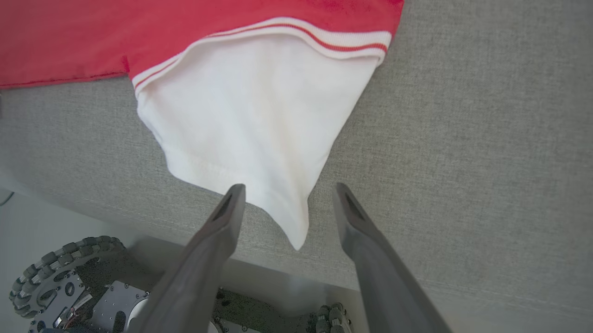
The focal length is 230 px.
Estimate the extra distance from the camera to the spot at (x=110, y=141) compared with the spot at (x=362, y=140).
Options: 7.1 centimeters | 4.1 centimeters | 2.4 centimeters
4.1 centimeters
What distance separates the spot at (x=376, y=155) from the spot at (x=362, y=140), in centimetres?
1.1 centimeters.
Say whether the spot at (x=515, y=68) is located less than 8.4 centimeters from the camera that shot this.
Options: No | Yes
No
